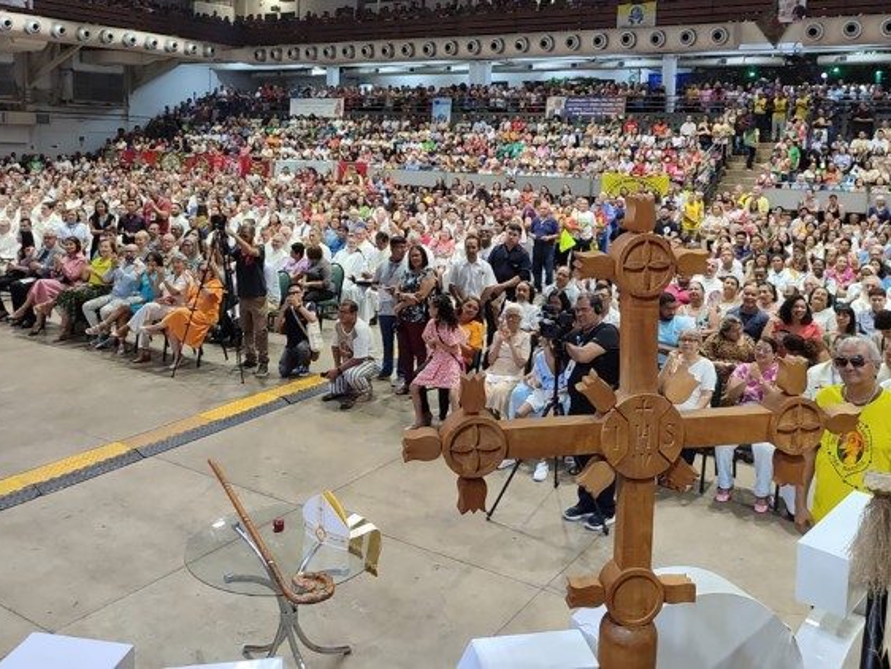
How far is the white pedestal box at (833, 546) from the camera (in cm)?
254.9
